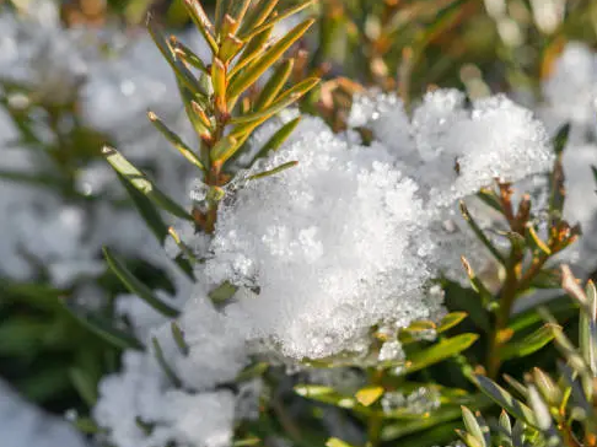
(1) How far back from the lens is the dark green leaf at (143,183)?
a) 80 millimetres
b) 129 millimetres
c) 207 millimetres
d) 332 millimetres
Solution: c
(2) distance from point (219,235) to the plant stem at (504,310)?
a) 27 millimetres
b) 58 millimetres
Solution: b
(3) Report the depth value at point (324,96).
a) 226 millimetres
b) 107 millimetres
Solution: a
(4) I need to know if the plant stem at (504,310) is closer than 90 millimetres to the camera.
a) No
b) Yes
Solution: a
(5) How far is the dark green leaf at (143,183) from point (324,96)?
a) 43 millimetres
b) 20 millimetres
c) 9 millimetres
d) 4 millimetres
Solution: a
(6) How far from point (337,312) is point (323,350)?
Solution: 8 millimetres
